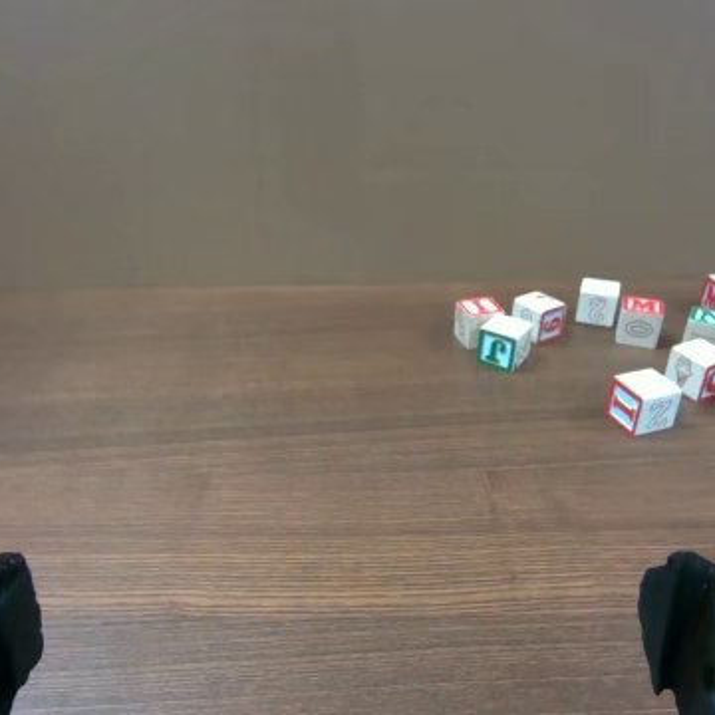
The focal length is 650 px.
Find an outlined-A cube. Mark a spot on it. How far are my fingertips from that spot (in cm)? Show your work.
Where the fingertips would meet: at (343, 586), depth ~ 9.5 cm
Outlined-A cube: at (700, 364), depth ~ 43.4 cm
Forward = object depth - fingertip depth = 43.4 - 9.5 = 33.9 cm
Right of the fingertips ~ 23.7 cm
Down from the fingertips ~ -3.0 cm
Distance = sqrt(forward**2 + right**2 + down**2) = sqrt(33.9**2 + 23.7**2 + (-3.0)**2) = 41.5 cm
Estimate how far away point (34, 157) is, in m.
0.57
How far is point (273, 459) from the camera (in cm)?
39.8
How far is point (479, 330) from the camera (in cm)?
48.5
